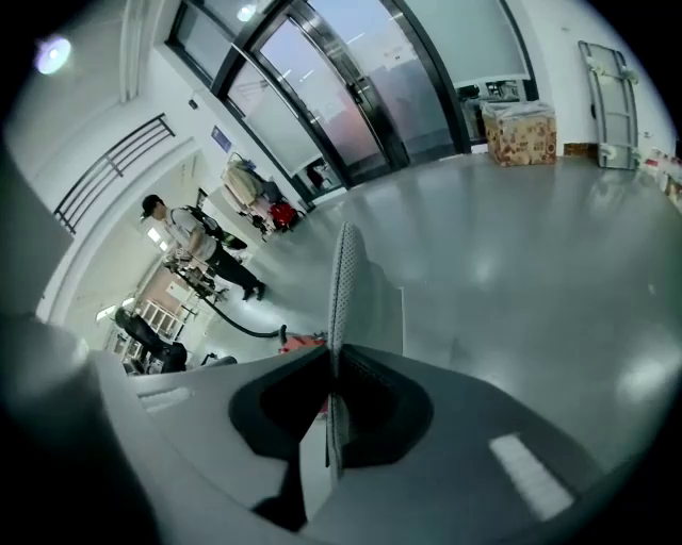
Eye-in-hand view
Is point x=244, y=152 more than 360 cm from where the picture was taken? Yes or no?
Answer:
no
